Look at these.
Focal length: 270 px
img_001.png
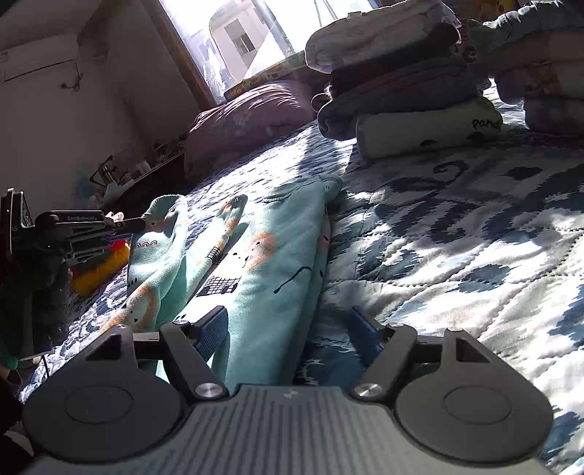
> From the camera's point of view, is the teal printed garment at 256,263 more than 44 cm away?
Nope.
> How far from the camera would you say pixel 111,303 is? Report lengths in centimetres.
35.6
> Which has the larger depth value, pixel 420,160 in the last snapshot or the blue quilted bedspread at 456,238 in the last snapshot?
pixel 420,160 in the last snapshot
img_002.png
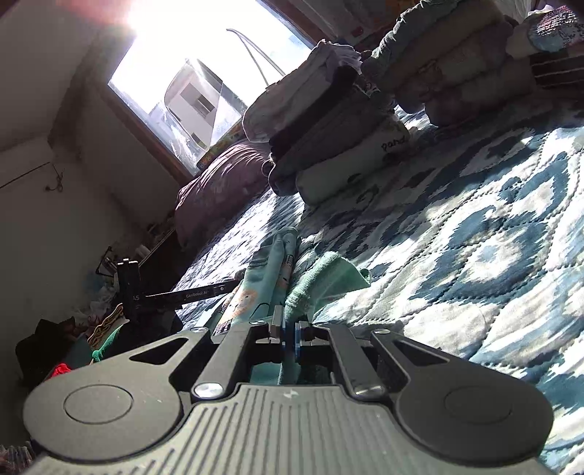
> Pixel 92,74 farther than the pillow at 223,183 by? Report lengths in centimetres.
23.7
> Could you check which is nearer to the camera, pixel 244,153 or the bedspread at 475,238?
bedspread at 475,238
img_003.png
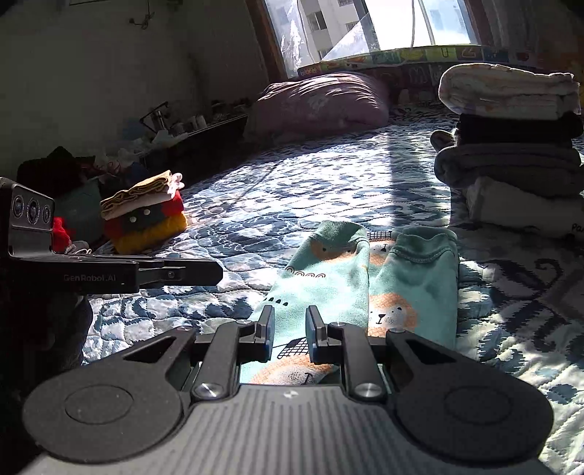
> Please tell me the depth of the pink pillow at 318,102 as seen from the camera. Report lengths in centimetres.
108.4
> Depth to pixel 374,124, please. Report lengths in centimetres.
107.0
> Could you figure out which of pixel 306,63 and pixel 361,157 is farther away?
pixel 306,63
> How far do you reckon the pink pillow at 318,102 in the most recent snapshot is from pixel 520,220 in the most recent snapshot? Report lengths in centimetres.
104.8
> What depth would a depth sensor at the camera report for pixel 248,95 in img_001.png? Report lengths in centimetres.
123.0
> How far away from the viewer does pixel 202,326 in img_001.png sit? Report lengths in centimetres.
10.0
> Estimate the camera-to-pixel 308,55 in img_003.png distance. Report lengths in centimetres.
146.1
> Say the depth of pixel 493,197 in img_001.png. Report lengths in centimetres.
15.9
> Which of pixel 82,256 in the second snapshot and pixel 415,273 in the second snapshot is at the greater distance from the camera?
pixel 82,256 in the second snapshot
